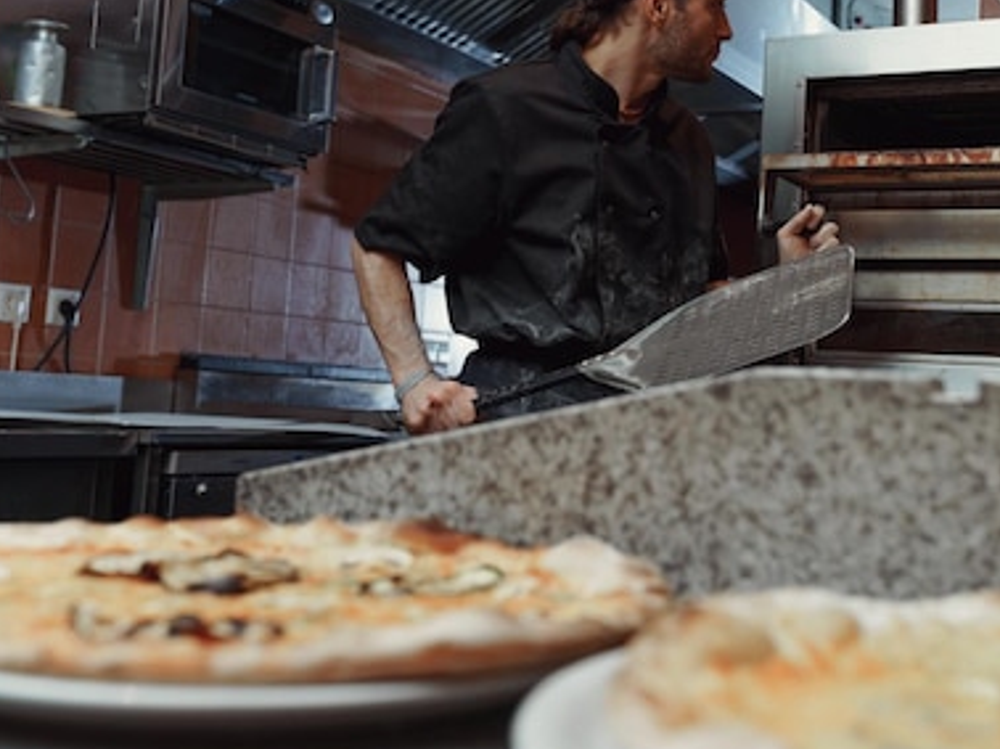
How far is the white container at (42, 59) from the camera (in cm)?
307.2
